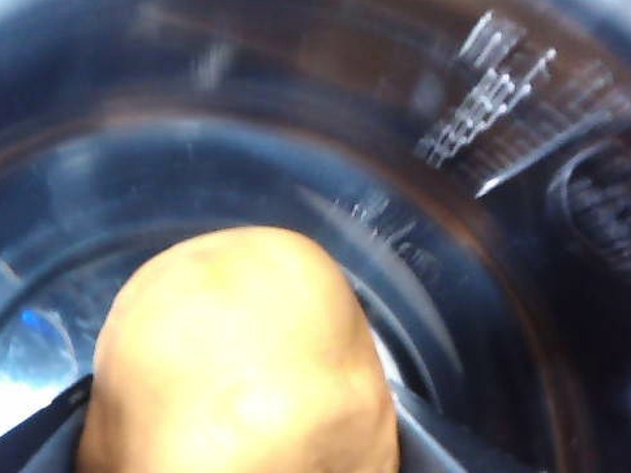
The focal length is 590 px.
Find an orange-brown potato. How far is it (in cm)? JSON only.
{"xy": [241, 421], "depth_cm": 8.1}
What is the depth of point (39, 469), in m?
0.092
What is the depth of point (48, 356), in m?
0.175
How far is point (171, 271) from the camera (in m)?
0.099
